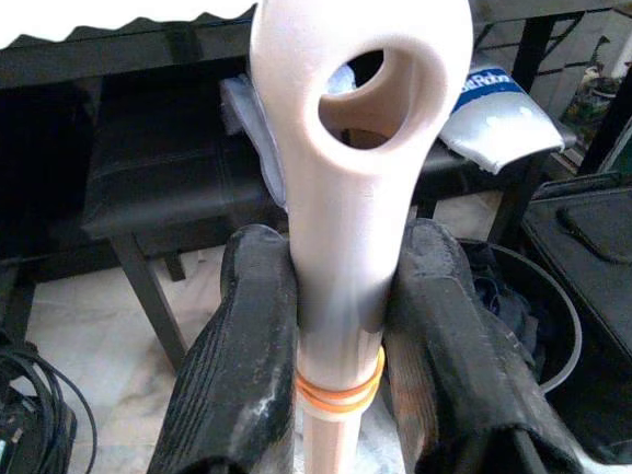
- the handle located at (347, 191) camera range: 6 centimeters
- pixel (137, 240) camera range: 55 centimeters
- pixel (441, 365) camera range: 6 centimeters
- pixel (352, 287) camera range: 8 centimeters
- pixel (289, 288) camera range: 8 centimeters
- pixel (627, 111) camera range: 89 centimeters
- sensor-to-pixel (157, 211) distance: 53 centimeters
